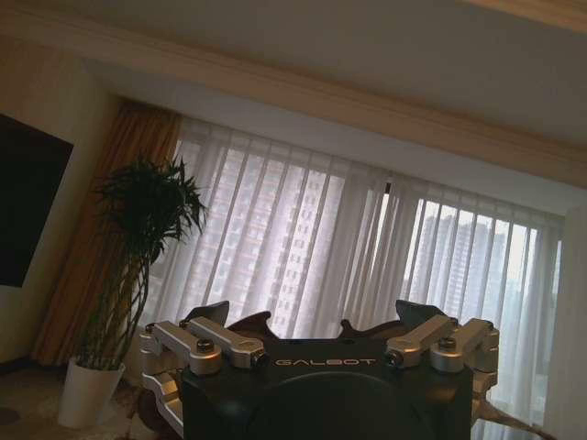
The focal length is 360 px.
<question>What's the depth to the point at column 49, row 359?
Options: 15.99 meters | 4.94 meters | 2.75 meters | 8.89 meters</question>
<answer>2.75 meters</answer>
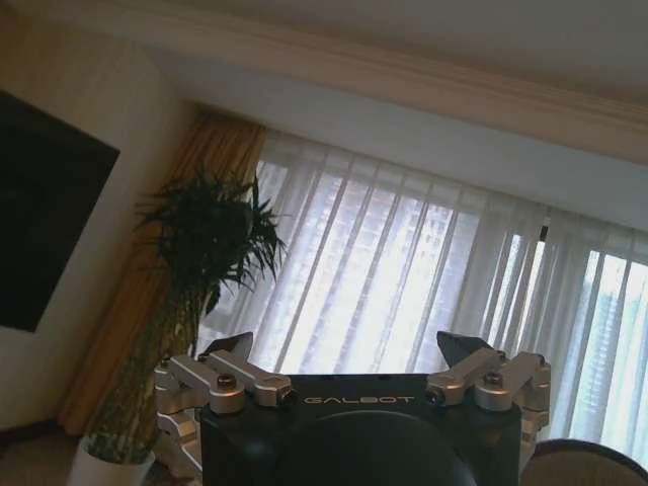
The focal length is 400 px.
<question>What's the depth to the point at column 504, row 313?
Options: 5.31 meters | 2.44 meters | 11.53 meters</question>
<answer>2.44 meters</answer>
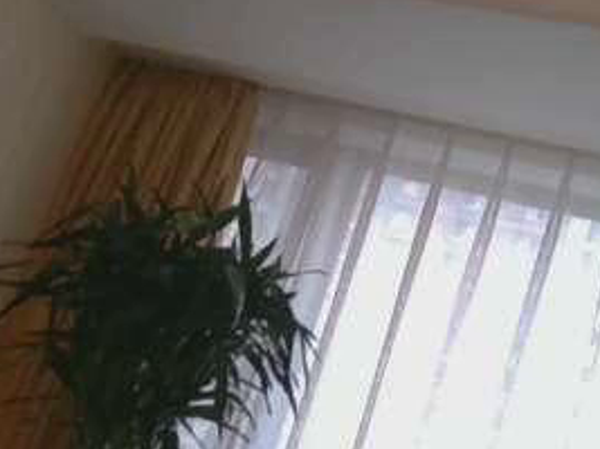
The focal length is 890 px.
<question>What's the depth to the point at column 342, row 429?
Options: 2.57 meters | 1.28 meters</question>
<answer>2.57 meters</answer>
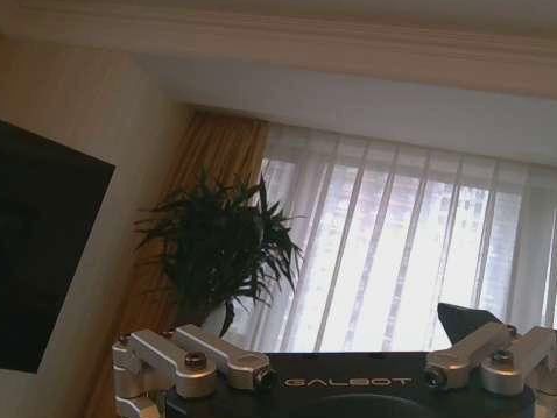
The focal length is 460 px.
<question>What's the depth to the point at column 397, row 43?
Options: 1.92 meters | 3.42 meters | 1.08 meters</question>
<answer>1.92 meters</answer>
